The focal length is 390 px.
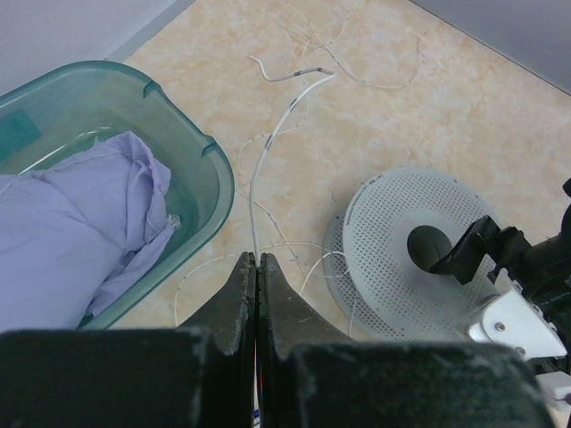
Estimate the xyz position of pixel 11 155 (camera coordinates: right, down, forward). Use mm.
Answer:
(-304, -65, 403)

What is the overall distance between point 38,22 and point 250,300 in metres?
0.466

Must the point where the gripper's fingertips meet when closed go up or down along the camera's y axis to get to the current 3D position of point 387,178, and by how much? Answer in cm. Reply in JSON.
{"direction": "up", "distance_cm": 5.9}

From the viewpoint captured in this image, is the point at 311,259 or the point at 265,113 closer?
the point at 311,259

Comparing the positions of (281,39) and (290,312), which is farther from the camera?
(281,39)

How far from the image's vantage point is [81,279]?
33.1 cm

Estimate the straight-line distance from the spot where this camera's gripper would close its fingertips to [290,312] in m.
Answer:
0.059

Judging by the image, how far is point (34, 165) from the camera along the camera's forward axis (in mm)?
422

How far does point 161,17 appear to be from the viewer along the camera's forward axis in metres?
0.560

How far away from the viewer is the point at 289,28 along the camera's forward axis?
0.600 metres

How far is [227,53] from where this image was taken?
55.6cm

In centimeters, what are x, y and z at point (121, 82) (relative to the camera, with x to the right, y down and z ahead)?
(-18.1, -14.5, 41.1)

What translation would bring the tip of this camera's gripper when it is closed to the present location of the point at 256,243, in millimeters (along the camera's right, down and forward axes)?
(-24, 16, 306)

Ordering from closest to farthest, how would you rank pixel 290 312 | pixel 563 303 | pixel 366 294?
1. pixel 290 312
2. pixel 563 303
3. pixel 366 294

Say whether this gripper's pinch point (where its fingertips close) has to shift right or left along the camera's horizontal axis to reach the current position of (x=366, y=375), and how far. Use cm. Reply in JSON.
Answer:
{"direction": "right", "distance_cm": 1.7}

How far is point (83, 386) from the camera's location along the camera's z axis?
3.1cm

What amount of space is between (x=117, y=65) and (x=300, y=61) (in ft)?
0.898

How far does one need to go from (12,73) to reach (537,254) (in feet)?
1.793

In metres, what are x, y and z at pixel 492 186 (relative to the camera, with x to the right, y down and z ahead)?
(0.292, -0.038, 0.564)

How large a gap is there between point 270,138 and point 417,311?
278 mm

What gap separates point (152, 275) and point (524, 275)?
0.306 m

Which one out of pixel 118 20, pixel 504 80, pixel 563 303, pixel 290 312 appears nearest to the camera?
pixel 290 312

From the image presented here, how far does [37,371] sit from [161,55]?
573mm

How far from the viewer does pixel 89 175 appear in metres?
0.366

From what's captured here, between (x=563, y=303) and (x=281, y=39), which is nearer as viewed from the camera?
(x=563, y=303)

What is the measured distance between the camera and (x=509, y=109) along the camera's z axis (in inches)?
24.86

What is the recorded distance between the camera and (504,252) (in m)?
0.337
